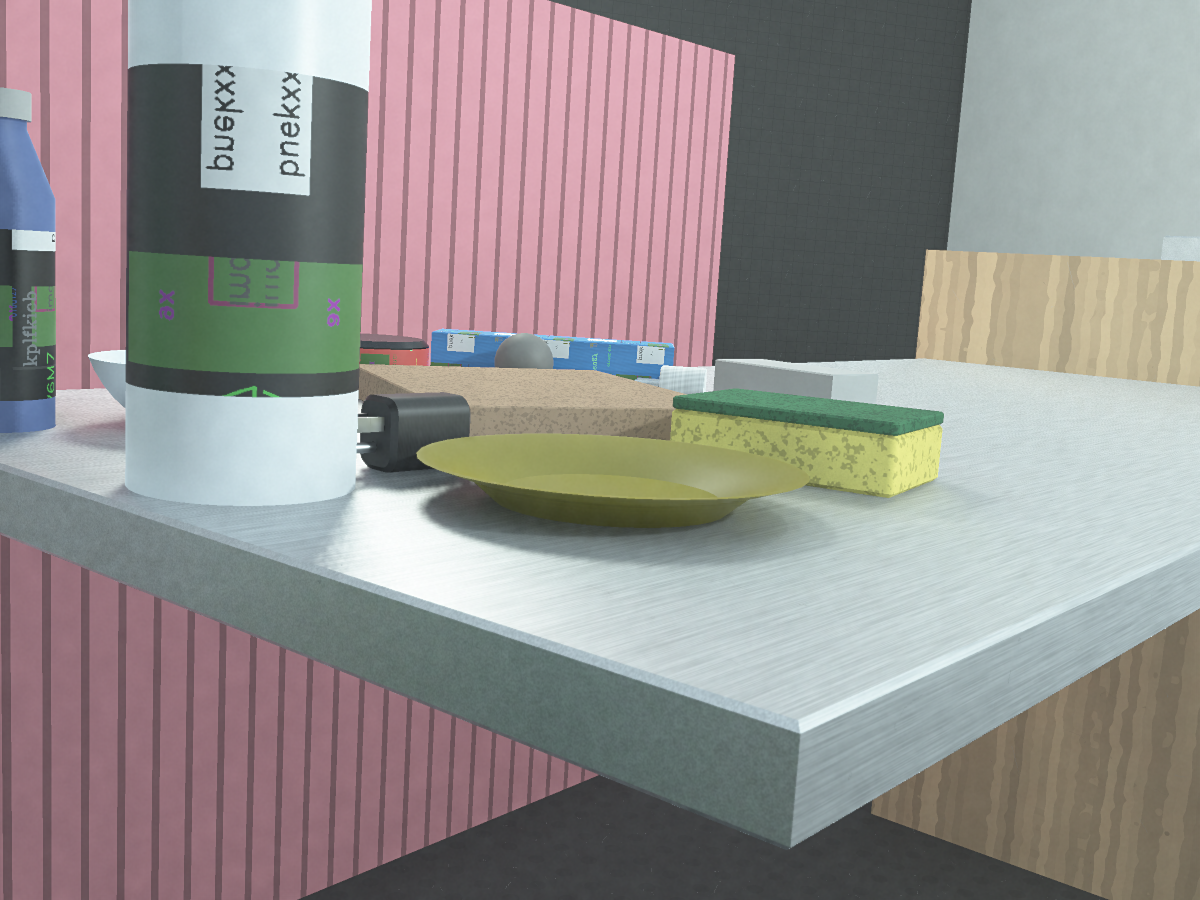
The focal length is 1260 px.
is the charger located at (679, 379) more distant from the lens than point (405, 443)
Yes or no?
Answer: yes
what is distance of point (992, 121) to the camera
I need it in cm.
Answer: 406.2
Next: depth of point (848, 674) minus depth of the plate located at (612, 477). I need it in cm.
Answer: -23.9
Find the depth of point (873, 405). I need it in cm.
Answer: 62.5
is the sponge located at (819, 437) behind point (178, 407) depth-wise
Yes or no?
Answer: yes
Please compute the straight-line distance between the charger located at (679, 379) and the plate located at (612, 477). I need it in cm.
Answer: 35.6
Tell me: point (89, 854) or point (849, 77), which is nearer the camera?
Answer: point (89, 854)
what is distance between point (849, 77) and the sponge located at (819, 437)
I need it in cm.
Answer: 378.9
